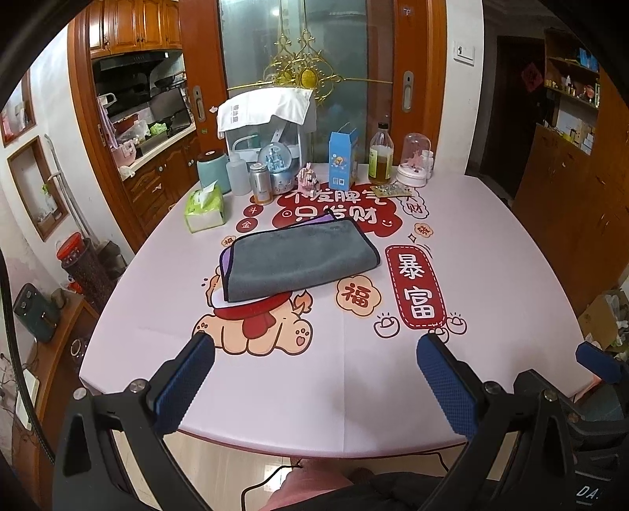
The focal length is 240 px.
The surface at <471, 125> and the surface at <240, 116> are 85 cm apart.
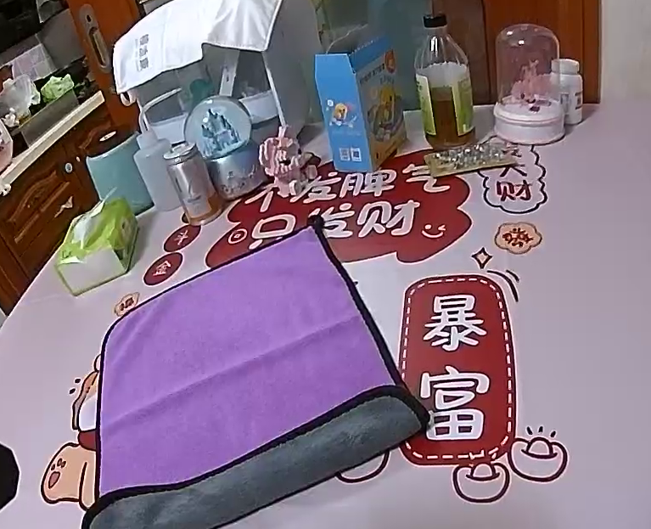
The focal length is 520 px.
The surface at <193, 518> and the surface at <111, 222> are 48 cm apart.
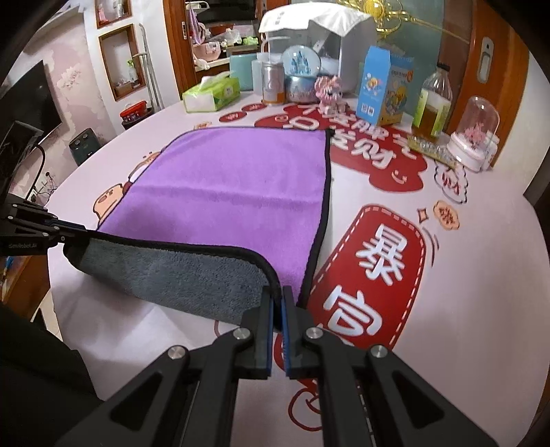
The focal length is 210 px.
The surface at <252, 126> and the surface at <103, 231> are 32 cm apart.
